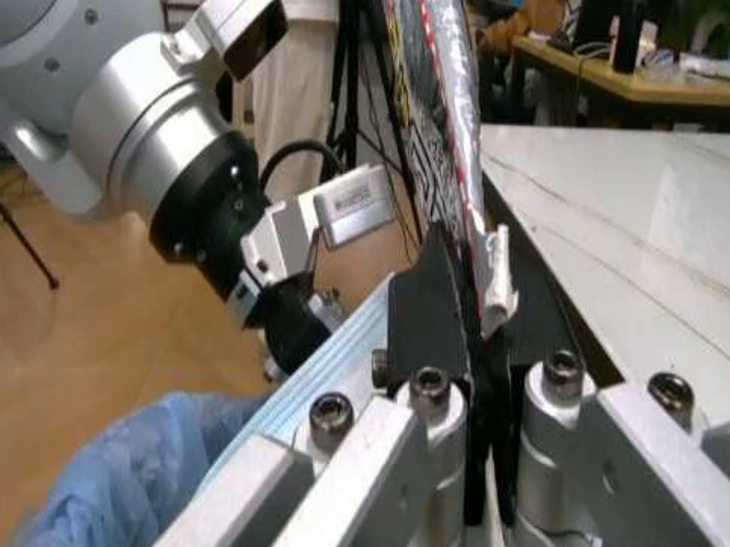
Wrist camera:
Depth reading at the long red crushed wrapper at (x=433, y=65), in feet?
Close to 0.4ft.

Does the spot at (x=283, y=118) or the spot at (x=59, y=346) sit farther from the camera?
That's the spot at (x=59, y=346).

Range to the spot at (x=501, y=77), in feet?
Depth: 7.6ft.

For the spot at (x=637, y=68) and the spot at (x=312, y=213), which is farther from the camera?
That's the spot at (x=637, y=68).

